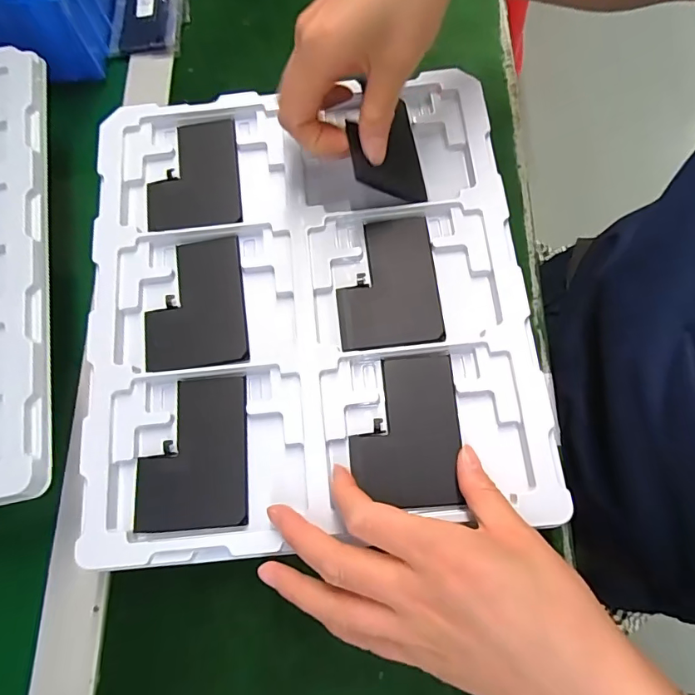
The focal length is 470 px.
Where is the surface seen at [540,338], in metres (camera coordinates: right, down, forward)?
(0.140, -0.006, 0.341)

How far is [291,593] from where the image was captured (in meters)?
0.243

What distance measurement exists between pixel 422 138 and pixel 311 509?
0.892ft

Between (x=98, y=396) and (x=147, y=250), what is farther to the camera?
(x=147, y=250)

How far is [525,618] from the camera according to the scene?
7.90 inches

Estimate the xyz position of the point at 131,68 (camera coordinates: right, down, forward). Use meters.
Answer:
(-0.195, -0.251, 0.433)

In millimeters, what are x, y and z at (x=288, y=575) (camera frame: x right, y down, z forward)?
(-31, 122, 249)

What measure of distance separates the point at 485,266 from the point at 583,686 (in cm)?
22.8

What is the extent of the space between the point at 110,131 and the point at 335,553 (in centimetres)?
33.0

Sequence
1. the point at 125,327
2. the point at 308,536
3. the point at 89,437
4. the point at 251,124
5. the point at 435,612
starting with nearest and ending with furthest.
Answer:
1. the point at 435,612
2. the point at 308,536
3. the point at 89,437
4. the point at 125,327
5. the point at 251,124

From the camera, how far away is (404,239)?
12.78 inches

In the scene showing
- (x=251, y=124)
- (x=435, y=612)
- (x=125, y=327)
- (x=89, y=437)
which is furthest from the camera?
(x=251, y=124)

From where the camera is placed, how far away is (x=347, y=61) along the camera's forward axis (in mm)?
259

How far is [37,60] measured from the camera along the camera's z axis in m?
0.347

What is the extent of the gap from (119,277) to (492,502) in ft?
0.897

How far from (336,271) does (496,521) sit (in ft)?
0.600

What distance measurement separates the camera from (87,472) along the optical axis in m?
0.279

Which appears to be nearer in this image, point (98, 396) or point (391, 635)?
point (391, 635)

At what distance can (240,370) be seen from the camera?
11.80 inches

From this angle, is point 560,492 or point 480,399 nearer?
point 560,492

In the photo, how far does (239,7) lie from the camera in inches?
17.36

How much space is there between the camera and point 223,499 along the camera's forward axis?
0.279 metres

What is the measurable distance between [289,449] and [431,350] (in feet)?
0.352
